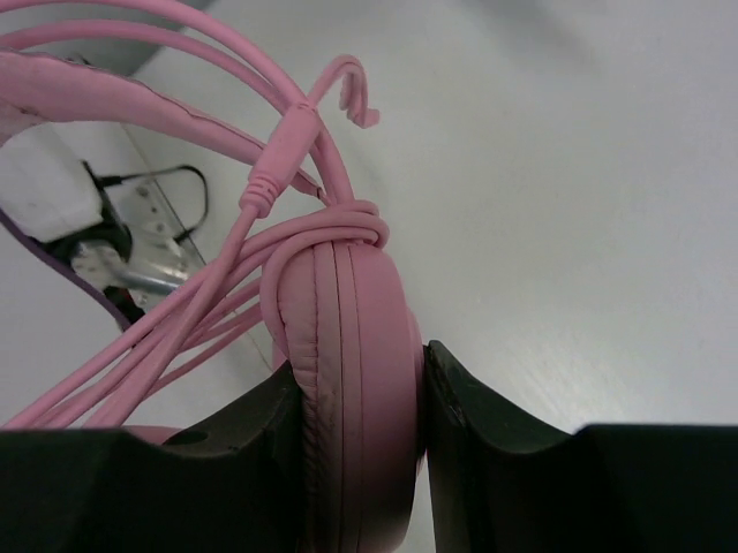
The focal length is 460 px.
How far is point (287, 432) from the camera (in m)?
0.087
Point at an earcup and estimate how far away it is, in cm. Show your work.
Position in the image: (354, 348)
Opposite edges: (304, 403), (418, 389)
Size in the image = sqrt((418 - 304)^2 + (403 - 389)^2) = 115 px
Physical size ≈ 2.7 cm
Distance = focal length * physical size / size in the image = 460 * 2.7 / 115 = 10.8 cm
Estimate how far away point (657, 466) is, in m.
0.032
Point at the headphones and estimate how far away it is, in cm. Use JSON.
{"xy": [326, 296], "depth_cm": 11.2}
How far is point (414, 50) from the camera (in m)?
0.483
